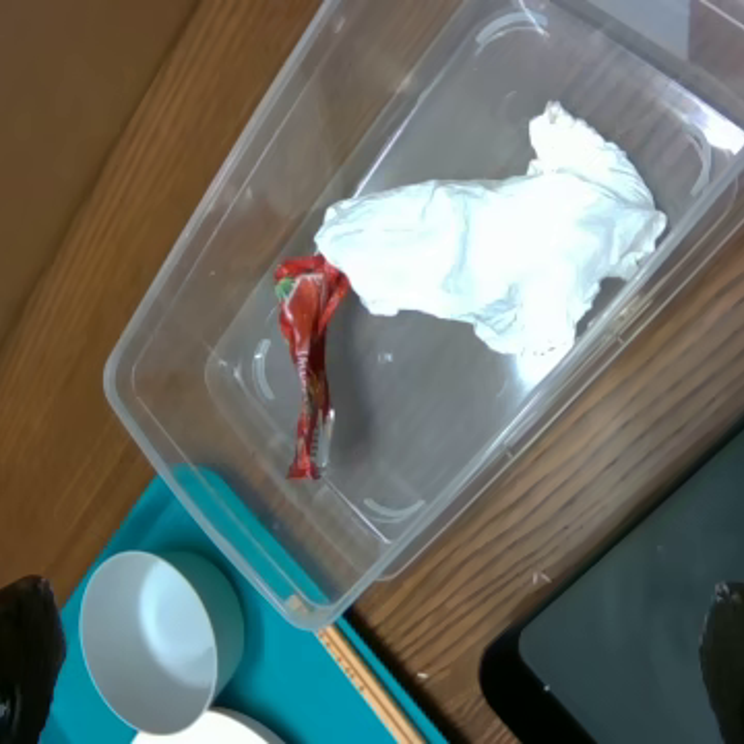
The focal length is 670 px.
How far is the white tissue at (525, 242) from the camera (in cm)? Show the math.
Physical span ≈ 15.7 cm
Opposite edges: (374, 313), (646, 187)
Apparent span = sqrt((646 - 374)^2 + (313 - 187)^2) = 300 px
Depth = focal length * physical span / apparent span = 670 * 15.7 / 300 = 35.1 cm
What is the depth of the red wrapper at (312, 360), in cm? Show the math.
Physical span ≈ 13.2 cm
Opposite edges: (312, 257), (312, 478)
Apparent span = 478 - 257 = 221 px
Depth = focal length * physical span / apparent span = 670 * 13.2 / 221 = 40.0 cm
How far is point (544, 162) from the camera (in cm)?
32.7
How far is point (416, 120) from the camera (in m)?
0.39
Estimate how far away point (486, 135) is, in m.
0.37
